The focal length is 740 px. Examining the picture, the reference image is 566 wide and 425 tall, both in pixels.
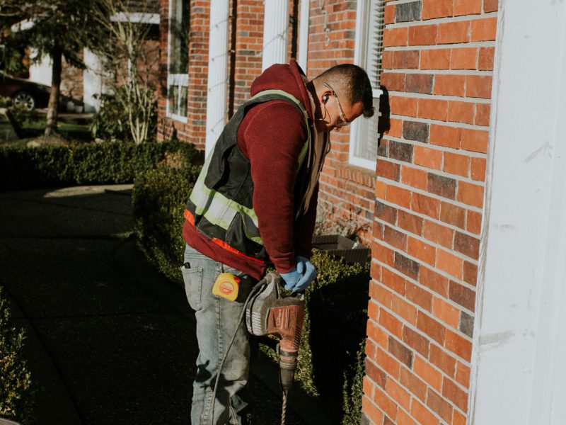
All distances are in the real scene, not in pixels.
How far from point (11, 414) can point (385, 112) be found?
2.07 meters

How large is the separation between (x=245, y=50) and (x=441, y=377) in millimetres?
7832

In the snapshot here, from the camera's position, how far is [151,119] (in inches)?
585

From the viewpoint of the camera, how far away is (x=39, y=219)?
31.2ft

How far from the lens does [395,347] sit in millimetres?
2938

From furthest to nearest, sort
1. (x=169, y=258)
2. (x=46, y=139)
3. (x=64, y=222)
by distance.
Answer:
(x=46, y=139), (x=64, y=222), (x=169, y=258)

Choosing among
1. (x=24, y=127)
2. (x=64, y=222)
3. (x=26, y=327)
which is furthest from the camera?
(x=24, y=127)

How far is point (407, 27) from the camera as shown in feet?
9.27

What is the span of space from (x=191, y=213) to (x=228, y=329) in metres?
0.54

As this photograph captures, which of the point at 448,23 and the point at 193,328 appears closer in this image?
the point at 448,23

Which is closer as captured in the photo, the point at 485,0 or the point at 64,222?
the point at 485,0

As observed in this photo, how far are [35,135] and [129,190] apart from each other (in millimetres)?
8983

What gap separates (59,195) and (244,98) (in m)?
3.36

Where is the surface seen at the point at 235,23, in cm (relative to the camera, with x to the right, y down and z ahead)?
(-63, -253, 987)

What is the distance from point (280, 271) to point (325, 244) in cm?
326

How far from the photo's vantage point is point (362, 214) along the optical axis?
6805 millimetres

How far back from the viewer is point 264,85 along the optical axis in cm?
312

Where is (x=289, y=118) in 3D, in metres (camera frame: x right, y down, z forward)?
(0.03, -0.36, 2.84)

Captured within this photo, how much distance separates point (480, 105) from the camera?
2.41m

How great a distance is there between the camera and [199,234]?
324 cm

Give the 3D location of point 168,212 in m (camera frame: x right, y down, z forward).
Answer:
(-1.03, 0.00, 6.65)

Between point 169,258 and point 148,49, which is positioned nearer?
point 169,258

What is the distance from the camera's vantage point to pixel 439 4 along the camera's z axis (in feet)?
8.59
